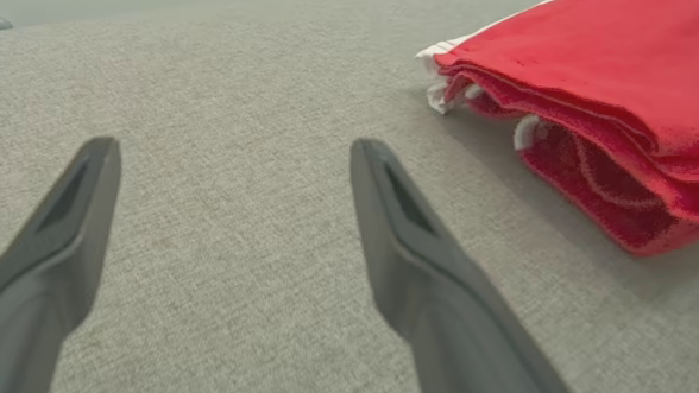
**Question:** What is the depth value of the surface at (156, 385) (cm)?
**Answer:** 15.4

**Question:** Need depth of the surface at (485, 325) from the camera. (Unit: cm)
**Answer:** 8.0

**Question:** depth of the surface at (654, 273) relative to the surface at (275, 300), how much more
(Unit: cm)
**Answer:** 6.5

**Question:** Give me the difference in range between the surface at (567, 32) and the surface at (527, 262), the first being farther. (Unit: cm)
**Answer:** 4.9

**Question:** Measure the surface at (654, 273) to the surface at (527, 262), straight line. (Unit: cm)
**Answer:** 5.3

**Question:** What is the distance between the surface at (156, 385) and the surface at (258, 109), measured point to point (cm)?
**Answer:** 14.8

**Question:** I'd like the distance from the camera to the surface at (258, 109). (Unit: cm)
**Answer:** 27.0

